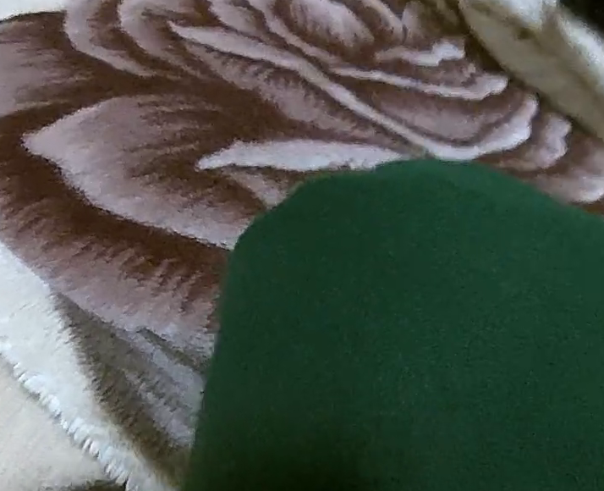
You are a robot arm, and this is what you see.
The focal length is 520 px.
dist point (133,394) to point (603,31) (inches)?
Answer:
13.7
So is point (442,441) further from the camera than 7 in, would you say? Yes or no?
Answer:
No.
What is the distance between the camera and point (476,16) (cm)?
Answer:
32.8
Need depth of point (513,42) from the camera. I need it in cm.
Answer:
32.6
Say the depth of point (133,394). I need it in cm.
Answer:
17.6
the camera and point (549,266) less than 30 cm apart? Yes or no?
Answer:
Yes.
